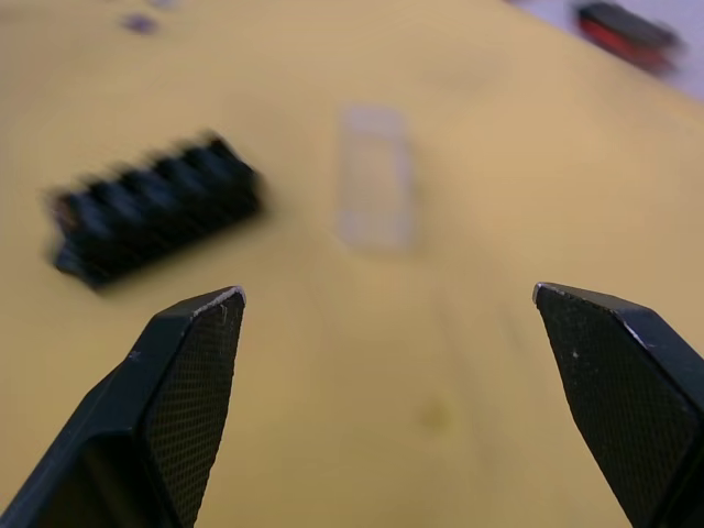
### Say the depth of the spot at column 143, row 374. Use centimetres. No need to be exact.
I'd estimate 6cm.

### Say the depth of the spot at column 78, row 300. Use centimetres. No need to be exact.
I'd estimate 18cm.

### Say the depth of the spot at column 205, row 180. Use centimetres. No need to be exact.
I'd estimate 20cm.

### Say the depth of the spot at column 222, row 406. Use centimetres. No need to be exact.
I'd estimate 9cm.

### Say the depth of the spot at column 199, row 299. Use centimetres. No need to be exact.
I'd estimate 9cm.

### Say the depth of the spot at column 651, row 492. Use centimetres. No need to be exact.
I'd estimate 6cm.

